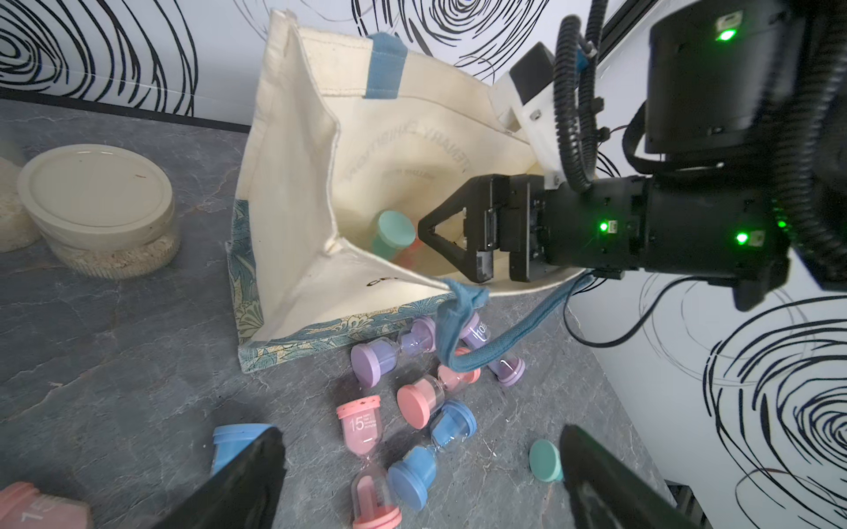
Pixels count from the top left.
Relative to the gripper, where exactly is the canvas bag at (377, 127): left/right, above/below, ahead/behind? Answer in a sentence. -> Travel 3.7 cm to the left, 7.3 cm up and 22.0 cm forward.
